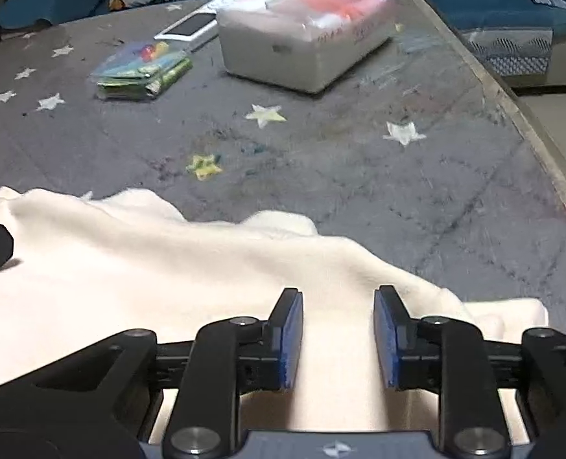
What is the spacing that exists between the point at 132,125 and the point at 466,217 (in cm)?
22.2

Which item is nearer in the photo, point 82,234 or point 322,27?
point 82,234

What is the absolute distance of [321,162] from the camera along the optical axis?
26.2cm

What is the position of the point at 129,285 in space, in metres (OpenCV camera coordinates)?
(-0.060, 0.022, 0.180)

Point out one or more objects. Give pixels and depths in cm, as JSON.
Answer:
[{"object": "blue sofa", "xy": [531, 8], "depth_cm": 127.9}]

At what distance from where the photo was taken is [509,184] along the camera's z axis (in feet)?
0.755

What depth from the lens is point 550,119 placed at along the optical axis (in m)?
1.358

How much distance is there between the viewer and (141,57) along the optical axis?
0.356 m

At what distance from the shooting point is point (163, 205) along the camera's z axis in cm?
22.7

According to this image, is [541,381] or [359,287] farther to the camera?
[359,287]

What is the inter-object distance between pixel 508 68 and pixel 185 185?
1.439m

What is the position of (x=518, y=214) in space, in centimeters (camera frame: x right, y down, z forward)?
(11.4, -0.6, 21.4)

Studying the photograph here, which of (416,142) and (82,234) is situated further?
(416,142)

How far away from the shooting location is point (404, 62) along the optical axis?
13.33 inches

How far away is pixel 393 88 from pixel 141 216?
0.195 m

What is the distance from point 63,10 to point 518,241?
1.512m

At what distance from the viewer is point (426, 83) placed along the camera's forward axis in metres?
0.312

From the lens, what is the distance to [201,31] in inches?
15.52
